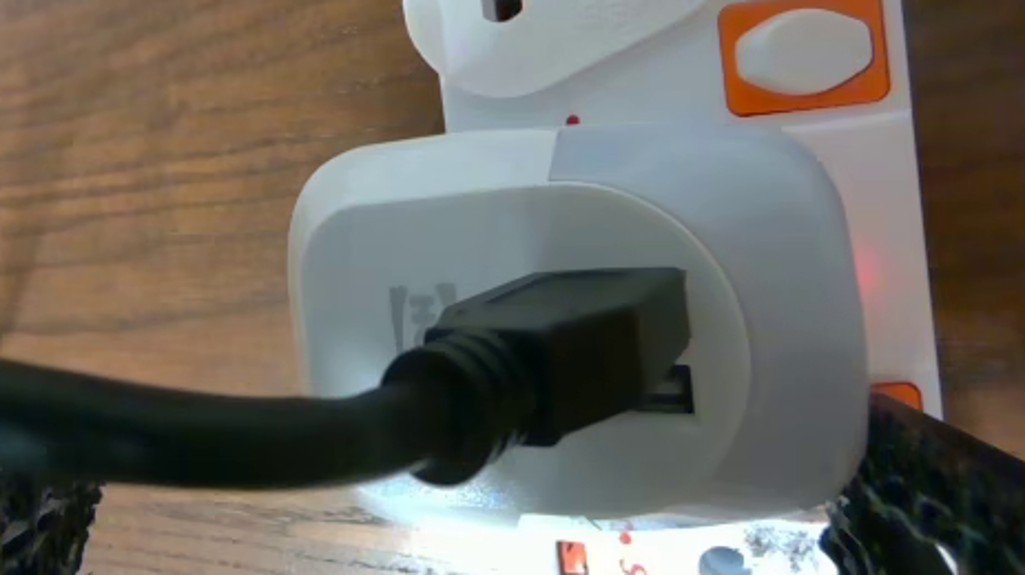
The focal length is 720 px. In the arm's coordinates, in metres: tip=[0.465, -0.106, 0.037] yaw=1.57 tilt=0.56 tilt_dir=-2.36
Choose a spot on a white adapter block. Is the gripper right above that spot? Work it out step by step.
White adapter block: pixel (439, 215)
Where the gripper would land: (419, 465)
Gap right in the picture ≈ 0.007 m
Gap up in the picture ≈ 0.034 m
Picture right, in the arm's axes = (cos(yaw), sin(yaw)) = (cos(1.57), sin(1.57)) = (0.001, 1.000)
Picture up, in the arm's axes = (-sin(yaw), cos(yaw)) = (-1.000, 0.001)
Move = gap right * picture right + gap up * picture up = 0.007 * (0.001, 1.000) + 0.034 * (-1.000, 0.001) = (-0.034, 0.007) m
New position = tip + move = (0.465, -0.106) + (-0.034, 0.007) = (0.431, -0.099) m
Distance to move = sqrt((-0.034)^2 + 0.007^2) = 0.035 m
Lined up (within 0.02 m)? 0.035 >= 0.02, so no
